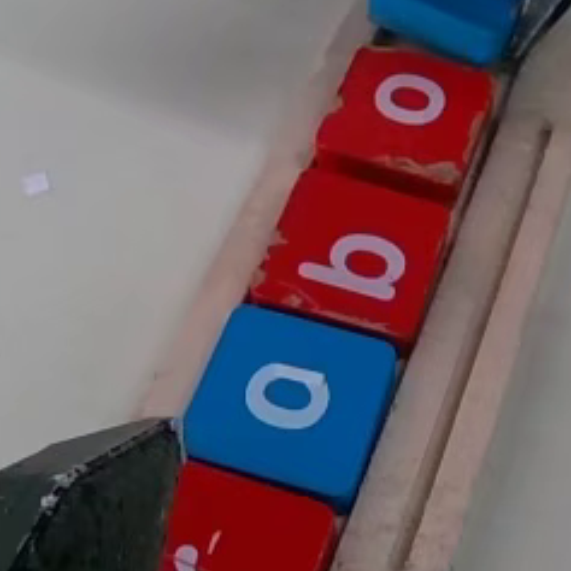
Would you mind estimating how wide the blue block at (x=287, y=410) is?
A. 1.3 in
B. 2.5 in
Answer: A
